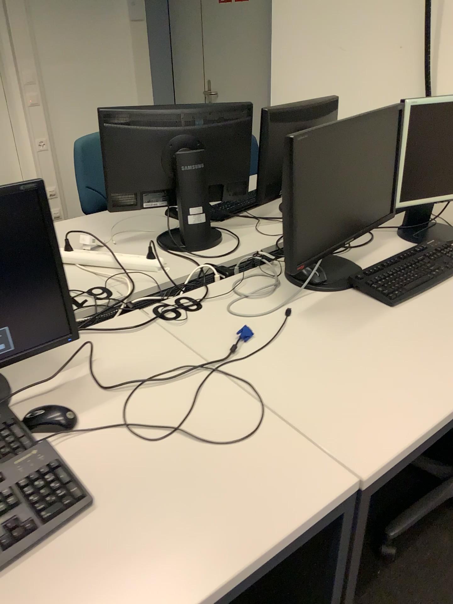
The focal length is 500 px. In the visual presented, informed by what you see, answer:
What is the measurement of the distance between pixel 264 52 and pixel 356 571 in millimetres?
2822

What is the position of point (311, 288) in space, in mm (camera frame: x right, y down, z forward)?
(260, -23, 1518)

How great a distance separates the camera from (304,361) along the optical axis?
1200mm

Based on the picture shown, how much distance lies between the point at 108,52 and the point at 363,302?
3.41 meters

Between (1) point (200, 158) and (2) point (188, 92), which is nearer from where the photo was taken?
(1) point (200, 158)

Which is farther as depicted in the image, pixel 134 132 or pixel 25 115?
pixel 25 115

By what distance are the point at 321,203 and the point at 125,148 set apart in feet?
2.40

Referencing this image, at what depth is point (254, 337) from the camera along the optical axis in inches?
50.9

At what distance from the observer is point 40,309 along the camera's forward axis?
3.54 feet

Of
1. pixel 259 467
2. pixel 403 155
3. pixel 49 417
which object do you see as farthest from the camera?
pixel 403 155

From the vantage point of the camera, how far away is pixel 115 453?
0.96 metres

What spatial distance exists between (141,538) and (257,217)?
152 cm

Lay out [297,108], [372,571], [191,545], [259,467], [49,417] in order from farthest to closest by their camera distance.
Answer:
[297,108], [372,571], [49,417], [259,467], [191,545]

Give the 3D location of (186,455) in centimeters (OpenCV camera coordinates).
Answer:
(-7, 30, 94)

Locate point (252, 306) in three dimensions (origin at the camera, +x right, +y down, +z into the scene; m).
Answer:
(0.08, 0.03, 1.43)

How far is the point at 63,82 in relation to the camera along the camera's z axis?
381 centimetres

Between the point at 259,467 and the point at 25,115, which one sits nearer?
the point at 259,467

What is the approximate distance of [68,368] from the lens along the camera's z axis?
47.0 inches

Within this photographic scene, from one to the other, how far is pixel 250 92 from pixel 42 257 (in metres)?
2.66

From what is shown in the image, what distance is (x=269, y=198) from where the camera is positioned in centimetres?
209

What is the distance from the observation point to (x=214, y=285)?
157 centimetres

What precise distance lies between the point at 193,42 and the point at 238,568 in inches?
147

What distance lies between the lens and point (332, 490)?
34.2 inches
